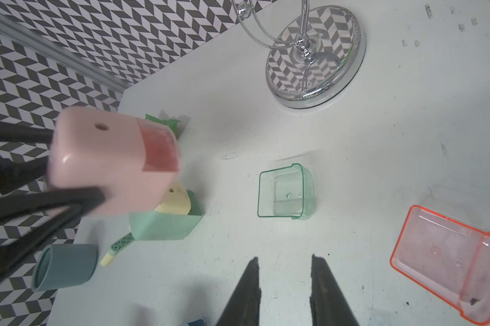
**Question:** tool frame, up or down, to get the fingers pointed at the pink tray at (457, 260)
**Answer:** down

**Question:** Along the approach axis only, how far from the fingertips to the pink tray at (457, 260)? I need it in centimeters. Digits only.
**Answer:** 4.7

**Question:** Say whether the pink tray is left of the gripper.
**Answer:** No

